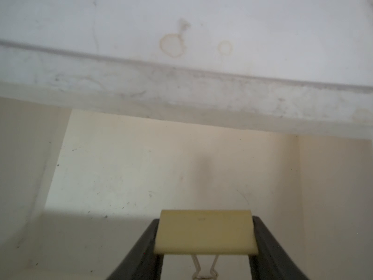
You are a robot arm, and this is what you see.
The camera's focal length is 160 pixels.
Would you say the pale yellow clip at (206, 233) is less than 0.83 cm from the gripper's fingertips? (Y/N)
N
